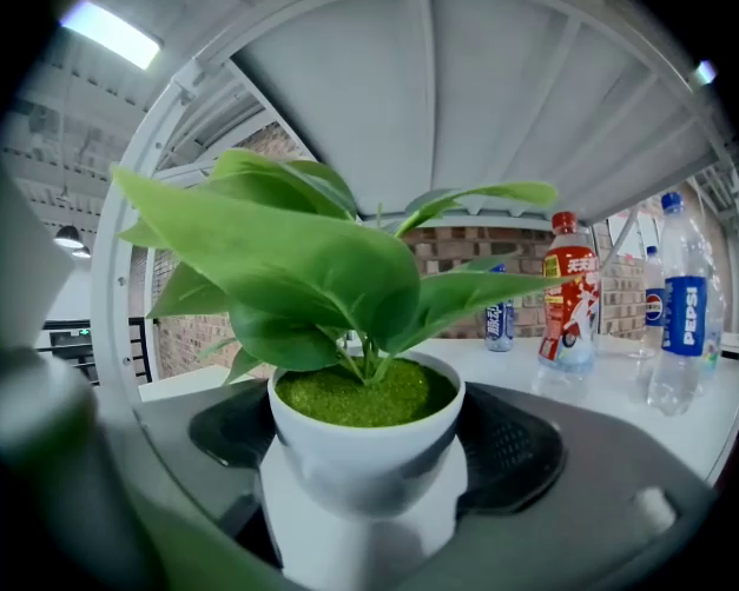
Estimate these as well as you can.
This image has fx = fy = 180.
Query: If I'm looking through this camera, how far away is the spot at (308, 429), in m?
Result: 0.045
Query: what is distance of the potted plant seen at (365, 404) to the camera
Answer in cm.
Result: 6.3
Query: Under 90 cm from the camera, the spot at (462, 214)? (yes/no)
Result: yes
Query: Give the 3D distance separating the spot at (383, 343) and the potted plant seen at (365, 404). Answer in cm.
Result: 2.5
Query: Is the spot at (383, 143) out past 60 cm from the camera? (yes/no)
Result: no
